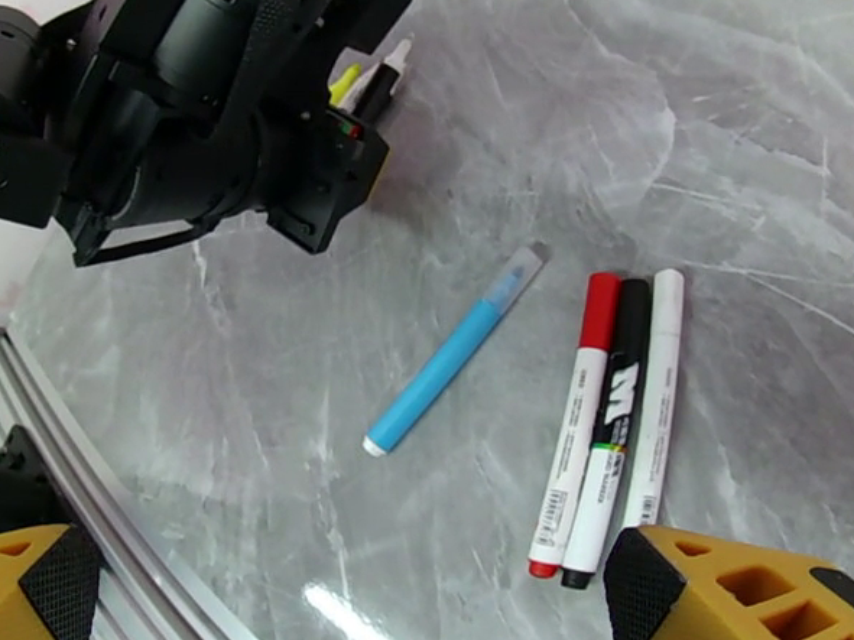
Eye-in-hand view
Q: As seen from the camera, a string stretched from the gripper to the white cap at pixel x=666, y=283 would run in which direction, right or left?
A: right
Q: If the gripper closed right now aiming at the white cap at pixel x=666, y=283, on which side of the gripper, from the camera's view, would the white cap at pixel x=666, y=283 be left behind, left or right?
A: right
